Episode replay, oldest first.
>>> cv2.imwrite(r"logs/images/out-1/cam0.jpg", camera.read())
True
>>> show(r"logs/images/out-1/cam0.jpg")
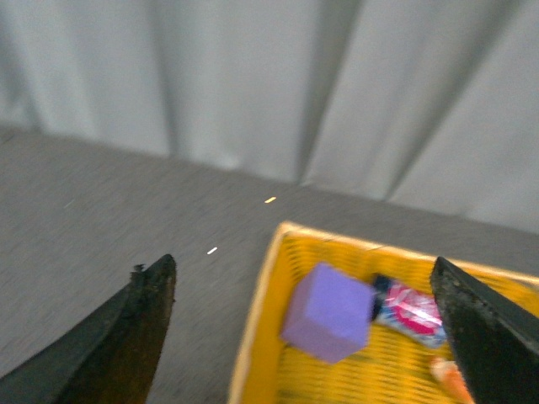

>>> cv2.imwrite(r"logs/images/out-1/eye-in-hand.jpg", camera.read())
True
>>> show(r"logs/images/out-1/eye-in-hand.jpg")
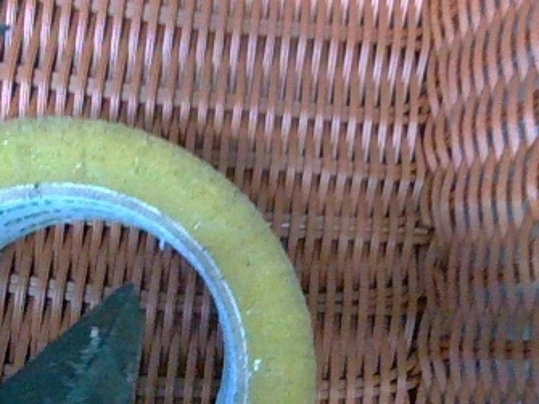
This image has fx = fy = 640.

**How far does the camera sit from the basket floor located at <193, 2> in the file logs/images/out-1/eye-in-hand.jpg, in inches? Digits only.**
7.7

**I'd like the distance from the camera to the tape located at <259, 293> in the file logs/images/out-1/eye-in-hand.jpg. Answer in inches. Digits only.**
5.4

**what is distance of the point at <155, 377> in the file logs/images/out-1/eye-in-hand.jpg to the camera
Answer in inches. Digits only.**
7.2

